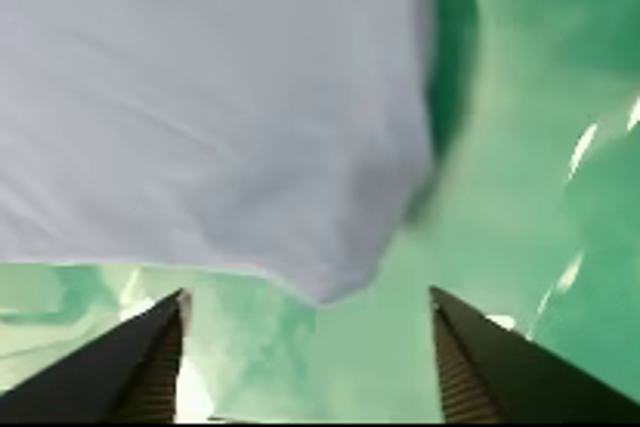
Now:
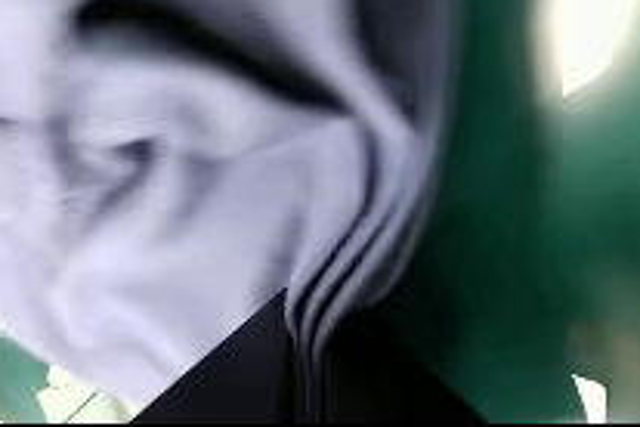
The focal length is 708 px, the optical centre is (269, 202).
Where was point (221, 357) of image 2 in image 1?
on the gripper
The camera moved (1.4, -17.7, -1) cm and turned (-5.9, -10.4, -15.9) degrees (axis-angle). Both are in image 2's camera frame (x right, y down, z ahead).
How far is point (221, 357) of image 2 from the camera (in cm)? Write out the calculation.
Match in image 1: it moves with the camera, so can't triangulate
Estimated depth ≈ 12.6 cm
